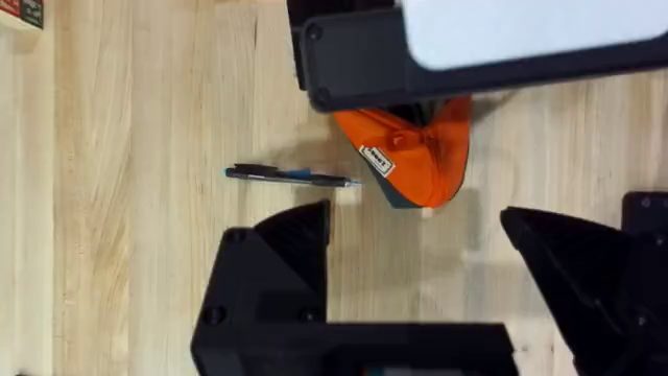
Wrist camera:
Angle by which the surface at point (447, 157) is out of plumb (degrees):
47
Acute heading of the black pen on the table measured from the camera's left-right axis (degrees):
5
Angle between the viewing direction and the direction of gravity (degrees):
4
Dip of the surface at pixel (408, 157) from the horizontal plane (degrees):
52
